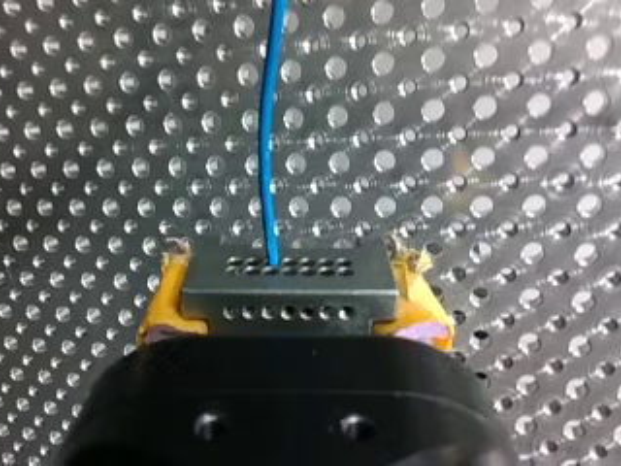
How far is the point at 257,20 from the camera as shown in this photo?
25.3cm

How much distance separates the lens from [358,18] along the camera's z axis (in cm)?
24.3

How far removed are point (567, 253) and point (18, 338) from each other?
0.295 meters

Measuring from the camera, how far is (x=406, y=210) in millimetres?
257

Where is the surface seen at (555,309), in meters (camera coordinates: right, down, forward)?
(0.104, 0.032, 0.251)

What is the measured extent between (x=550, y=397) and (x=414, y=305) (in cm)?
17.4

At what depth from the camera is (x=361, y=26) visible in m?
0.243

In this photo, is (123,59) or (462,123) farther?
(123,59)

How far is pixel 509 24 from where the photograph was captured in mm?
229

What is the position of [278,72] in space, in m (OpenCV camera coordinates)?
(-0.014, -0.070, 0.256)

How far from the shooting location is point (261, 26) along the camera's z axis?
0.253 metres

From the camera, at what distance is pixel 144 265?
11.76 inches

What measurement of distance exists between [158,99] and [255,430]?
0.230 metres

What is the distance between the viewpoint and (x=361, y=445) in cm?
7.0

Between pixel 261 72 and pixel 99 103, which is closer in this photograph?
pixel 261 72

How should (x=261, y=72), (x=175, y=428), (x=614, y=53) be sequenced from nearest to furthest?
1. (x=175, y=428)
2. (x=614, y=53)
3. (x=261, y=72)

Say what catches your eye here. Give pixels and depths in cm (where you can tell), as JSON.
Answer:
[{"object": "dark grey connector", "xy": [286, 286], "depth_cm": 11.5}, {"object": "blue cable", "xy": [266, 125]}]

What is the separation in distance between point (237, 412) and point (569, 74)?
0.206 metres
